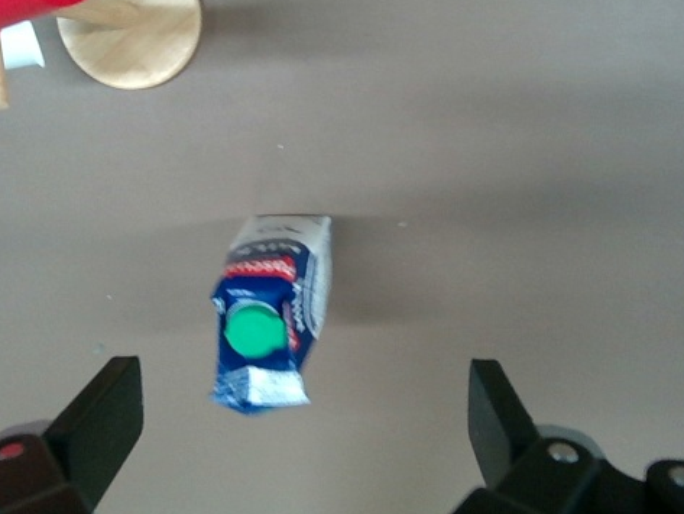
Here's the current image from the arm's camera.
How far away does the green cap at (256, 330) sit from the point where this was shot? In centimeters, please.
34.1

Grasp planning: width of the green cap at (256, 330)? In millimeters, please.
37

